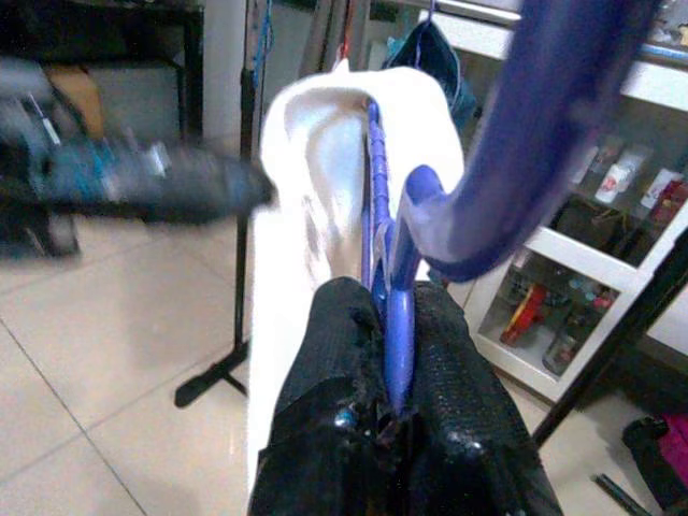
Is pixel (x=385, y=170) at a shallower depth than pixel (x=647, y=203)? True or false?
True.

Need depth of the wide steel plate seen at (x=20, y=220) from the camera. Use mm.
I don't see the wide steel plate anywhere in the frame.

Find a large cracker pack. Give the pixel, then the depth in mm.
I can't see the large cracker pack here.

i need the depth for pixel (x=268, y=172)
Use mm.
I'd estimate 153 mm.

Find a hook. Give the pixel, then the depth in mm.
(x=516, y=140), 45 mm

